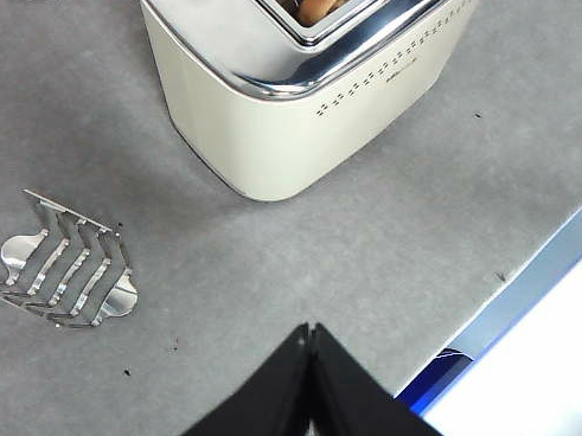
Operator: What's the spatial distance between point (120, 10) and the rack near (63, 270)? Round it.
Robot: It comes to 27 cm.
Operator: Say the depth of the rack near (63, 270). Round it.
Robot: The camera is 44 cm from the rack near (63, 270).
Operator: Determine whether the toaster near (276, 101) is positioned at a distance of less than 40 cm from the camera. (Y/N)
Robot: Y.
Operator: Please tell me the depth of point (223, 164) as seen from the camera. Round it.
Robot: It's roughly 43 cm from the lens.
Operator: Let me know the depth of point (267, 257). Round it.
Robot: I'd estimate 46 cm.
